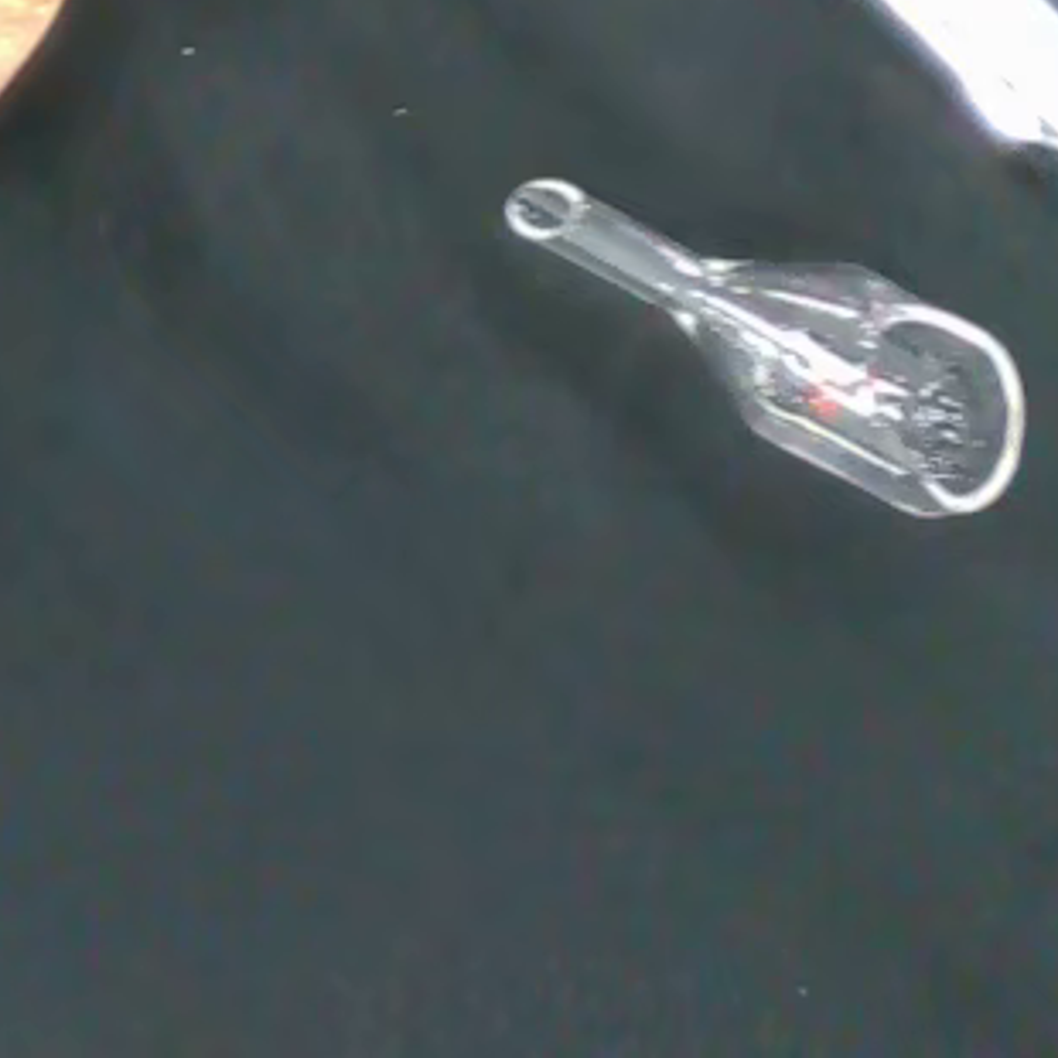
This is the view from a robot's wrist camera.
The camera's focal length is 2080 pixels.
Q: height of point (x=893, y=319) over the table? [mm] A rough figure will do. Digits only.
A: 23
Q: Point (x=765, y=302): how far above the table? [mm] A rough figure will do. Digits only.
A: 17
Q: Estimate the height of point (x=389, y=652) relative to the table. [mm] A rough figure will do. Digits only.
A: 0
